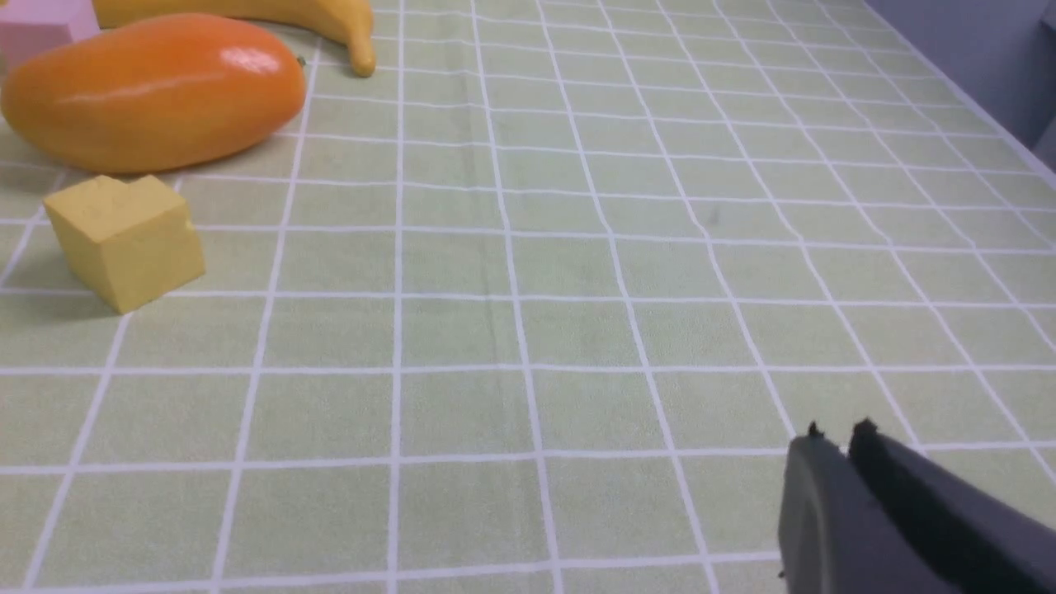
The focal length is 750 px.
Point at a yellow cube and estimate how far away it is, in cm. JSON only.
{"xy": [129, 242], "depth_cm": 26.3}
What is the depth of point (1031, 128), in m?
0.870
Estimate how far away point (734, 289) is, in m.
0.334
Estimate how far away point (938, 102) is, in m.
0.505
